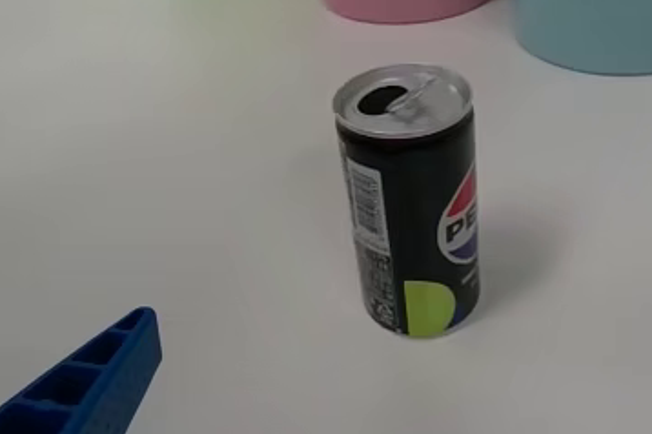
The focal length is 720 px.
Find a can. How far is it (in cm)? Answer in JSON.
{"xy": [408, 152], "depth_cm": 24.9}
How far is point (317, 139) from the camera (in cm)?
43.4
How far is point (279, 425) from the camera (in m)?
0.267
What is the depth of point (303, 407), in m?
0.273
